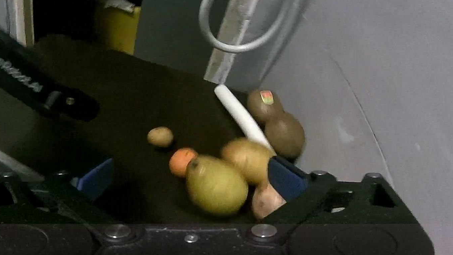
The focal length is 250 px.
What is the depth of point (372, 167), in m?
0.182
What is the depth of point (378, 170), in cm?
17.4
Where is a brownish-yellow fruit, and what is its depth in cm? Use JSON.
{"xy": [284, 131], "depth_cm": 32.3}
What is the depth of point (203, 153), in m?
0.313
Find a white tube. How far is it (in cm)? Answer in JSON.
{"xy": [239, 113], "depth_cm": 35.8}
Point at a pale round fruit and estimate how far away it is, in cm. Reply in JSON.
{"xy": [217, 187], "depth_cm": 22.1}
